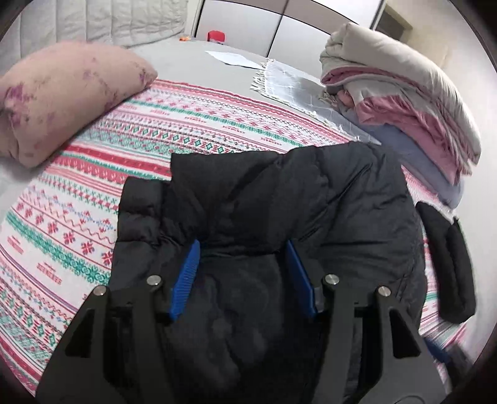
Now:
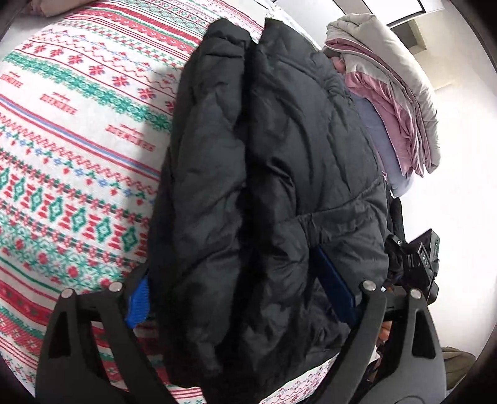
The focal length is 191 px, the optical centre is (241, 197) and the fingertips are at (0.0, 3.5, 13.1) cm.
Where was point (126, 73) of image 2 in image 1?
[91, 237]
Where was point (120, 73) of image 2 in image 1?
[86, 238]
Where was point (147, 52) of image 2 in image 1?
[107, 206]
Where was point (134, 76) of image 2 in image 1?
[97, 240]
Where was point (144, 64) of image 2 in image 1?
[105, 222]
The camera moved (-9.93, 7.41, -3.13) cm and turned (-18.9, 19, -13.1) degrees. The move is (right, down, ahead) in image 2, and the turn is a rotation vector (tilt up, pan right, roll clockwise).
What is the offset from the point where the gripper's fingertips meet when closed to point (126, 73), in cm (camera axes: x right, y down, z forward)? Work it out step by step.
In image 1: (91, 237)
Lens distortion: too large to triangulate
Depth by eye ≈ 12.5 cm
Right of the camera ≈ -10.6 cm
Down from the camera ≈ -11.5 cm
From the fingertips = (right, down, depth) - fingertips = (-10.6, -11.5, 12.5) - (0.0, 3.5, 13.1) = (-10.6, -15.0, -0.6) cm
Would closing now pinch that exact spot? no
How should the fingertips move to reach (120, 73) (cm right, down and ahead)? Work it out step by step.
In image 1: (86, 238)
Lens distortion: too large to triangulate
Depth by eye ≈ 12.1 cm
Right of the camera ≈ -11.2 cm
Down from the camera ≈ -11.4 cm
From the fingertips = (right, down, depth) - fingertips = (-11.2, -11.4, 12.1) - (0.0, 3.5, 13.1) = (-11.2, -14.9, -1.0) cm
Would closing now pinch that exact spot? no
